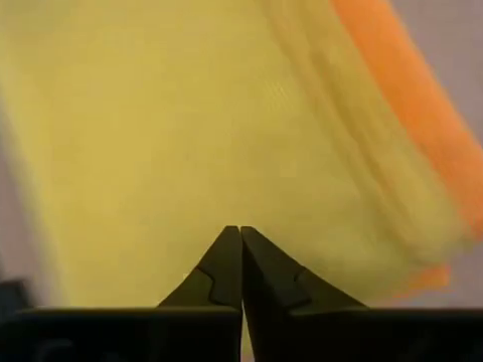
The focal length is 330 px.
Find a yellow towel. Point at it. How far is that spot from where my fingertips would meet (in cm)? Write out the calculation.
Where the fingertips would meet: at (245, 238), depth ≈ 10.9 cm
Yellow towel: at (178, 137), depth ≈ 18.1 cm
Forward = object depth - fingertip depth = 18.1 - 10.9 = 7.2 cm
Right of the fingertips ≈ -3.0 cm
Down from the fingertips ≈ -4.3 cm
Total distance = √(forward² + right² + down²) = √(7.2² + (-3.0)² + (-4.3)²) = 8.9 cm
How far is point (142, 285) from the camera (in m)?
0.184
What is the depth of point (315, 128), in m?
0.160
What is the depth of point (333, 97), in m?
0.156
